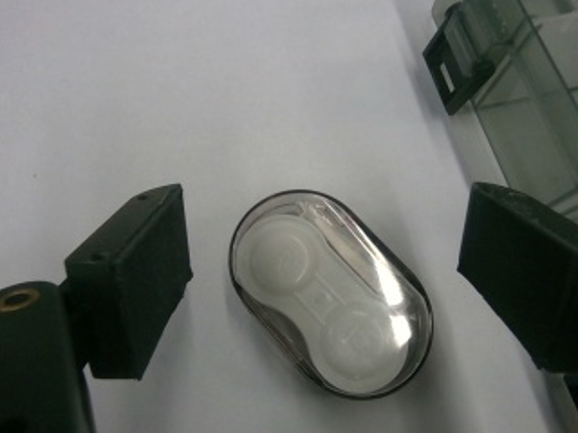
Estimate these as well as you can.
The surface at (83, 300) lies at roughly 69 millimeters from the camera.
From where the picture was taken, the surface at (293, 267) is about 112 millimeters away.
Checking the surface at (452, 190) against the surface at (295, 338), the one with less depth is the surface at (295, 338).
